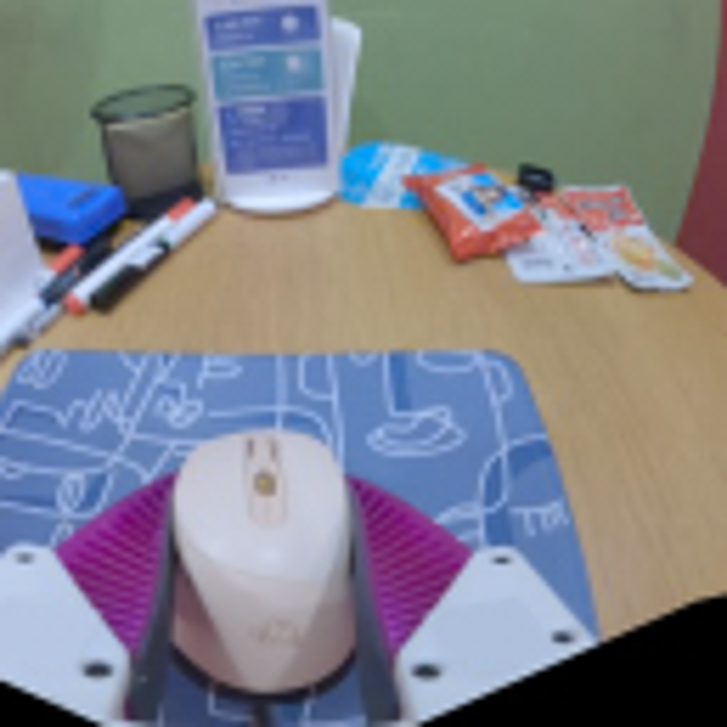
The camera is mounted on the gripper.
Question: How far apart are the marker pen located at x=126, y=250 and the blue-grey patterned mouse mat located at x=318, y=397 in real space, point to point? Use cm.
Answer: Approximately 18.5 centimeters.

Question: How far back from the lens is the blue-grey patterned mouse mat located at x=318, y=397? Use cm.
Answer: Approximately 25.9 centimeters.

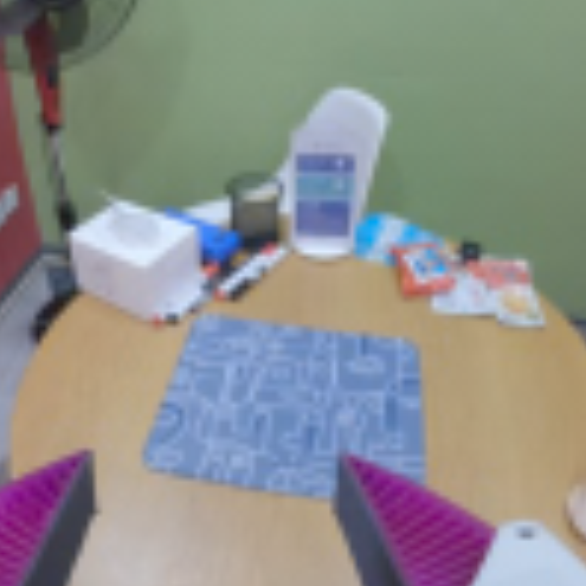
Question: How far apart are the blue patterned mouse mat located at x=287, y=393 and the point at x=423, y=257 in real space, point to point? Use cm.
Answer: Approximately 33.6 centimeters.

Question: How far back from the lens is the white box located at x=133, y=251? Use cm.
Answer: Approximately 64.5 centimeters.

